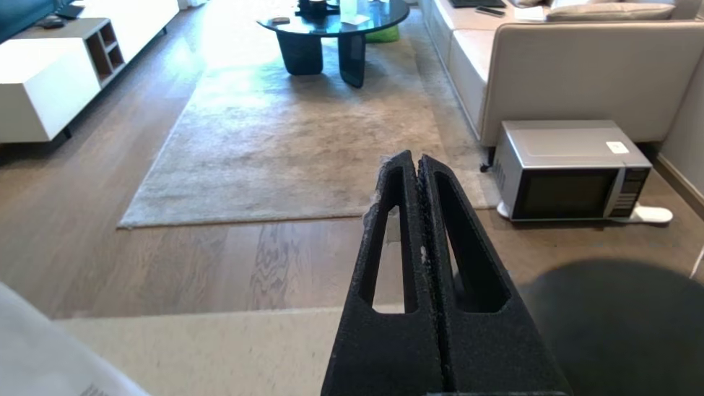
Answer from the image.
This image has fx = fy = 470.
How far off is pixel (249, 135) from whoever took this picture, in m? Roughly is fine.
2.54 m
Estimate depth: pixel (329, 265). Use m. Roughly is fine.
1.75 m
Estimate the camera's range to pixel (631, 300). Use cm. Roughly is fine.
25 cm
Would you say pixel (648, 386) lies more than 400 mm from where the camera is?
No
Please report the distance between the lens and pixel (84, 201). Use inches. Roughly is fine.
84 in
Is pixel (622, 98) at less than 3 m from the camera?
Yes
